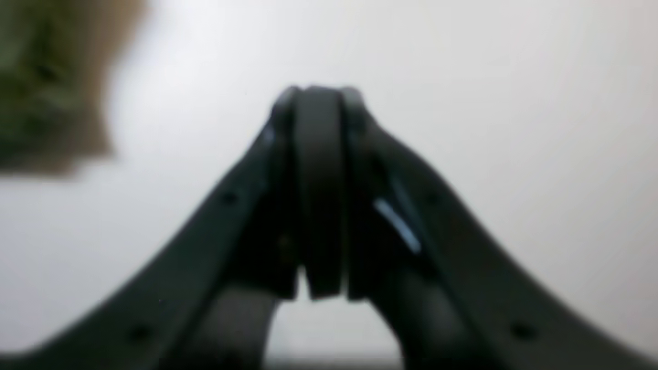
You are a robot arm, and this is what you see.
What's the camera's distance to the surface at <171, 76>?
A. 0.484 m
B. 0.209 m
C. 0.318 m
B
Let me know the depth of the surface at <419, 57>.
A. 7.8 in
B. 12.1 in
A
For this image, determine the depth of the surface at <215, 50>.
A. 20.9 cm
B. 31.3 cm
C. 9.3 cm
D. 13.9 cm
A
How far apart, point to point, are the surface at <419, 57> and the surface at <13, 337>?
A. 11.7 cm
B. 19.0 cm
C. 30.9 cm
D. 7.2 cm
B
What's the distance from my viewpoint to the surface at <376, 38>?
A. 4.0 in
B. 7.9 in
B
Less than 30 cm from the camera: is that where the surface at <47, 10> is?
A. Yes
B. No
A
